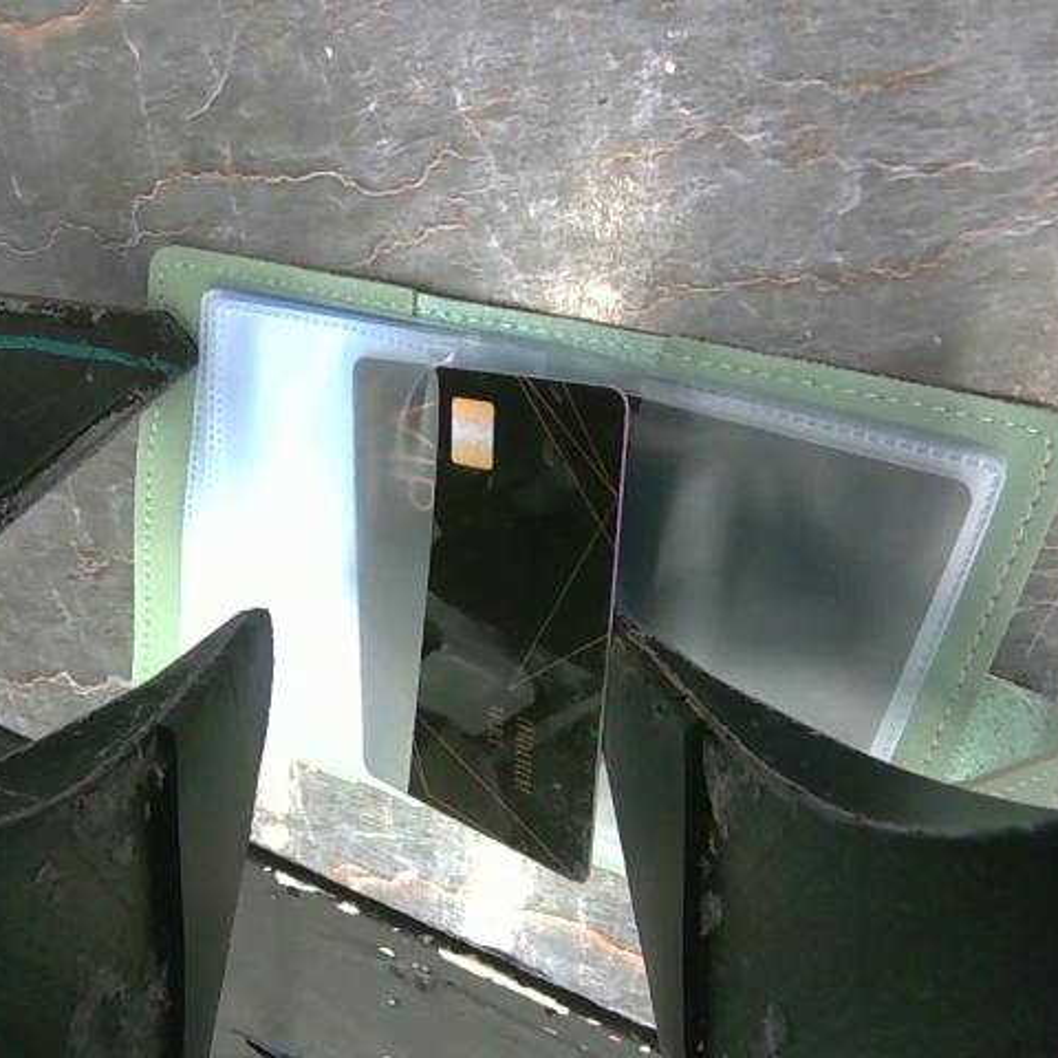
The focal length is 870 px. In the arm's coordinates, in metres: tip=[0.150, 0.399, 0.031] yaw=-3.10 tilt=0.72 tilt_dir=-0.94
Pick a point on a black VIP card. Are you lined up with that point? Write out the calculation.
Black VIP card: at (527, 457)
Spot straight below the gripper: (441, 625)
Offset right in the image ≈ 0.016 m
Offset up in the image ≈ 0.032 m
Image right, in the arm's axes = (cos(yaw), sin(yaw)) = (cos(-3.10), sin(-3.10)) = (-0.999, -0.042)
Image up, in the arm's axes = (-sin(yaw), cos(yaw)) = (0.042, -0.999)
Move = offset right × image right + offset up × image up = 0.016 × (-0.999, -0.042) + 0.032 × (0.042, -0.999) = (-0.015, -0.033) m
Target = tip + move = (0.150, 0.399) + (-0.015, -0.033) = (0.135, 0.366) m
Distance to move = √((-0.015)² + (-0.033)²) = 0.036 m
Lined up (within 0.02 m)? 0.036 ≥ 0.02, so no
